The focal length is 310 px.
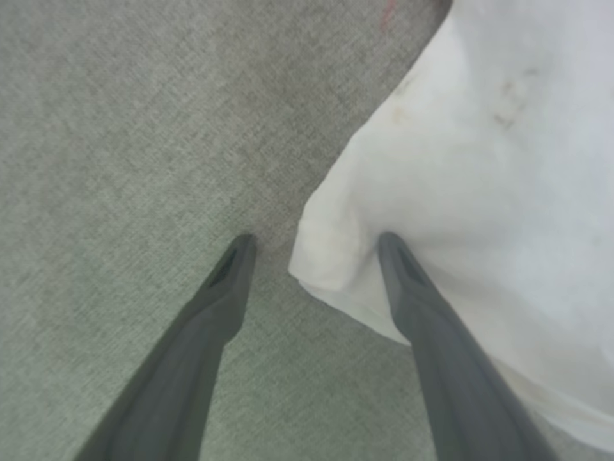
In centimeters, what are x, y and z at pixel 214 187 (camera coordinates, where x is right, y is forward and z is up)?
(-2.7, 9.3, 1.2)

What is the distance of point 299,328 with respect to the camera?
9.9cm

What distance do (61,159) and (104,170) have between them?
0.050ft

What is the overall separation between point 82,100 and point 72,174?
23 mm

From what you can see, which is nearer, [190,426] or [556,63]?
[190,426]

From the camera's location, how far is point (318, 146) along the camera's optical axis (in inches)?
3.45

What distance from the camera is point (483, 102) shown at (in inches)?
3.76

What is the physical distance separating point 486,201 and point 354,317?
0.06 meters

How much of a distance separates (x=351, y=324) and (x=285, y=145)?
0.188 feet

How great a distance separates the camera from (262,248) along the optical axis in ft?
0.31

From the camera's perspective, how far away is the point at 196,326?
0.07 m

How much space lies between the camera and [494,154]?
98 millimetres

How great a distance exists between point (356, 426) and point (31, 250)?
12.2cm

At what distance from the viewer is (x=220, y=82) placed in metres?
0.09

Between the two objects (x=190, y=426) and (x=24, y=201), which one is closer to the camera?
(x=190, y=426)

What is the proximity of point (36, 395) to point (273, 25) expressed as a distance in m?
0.15

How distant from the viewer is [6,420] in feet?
0.39

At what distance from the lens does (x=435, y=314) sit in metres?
0.07

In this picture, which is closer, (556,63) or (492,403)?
(492,403)

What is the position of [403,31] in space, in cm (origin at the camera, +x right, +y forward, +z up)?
(2.6, 8.0, 5.3)

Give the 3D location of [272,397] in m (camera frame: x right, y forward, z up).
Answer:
(-0.012, 0.105, -0.055)
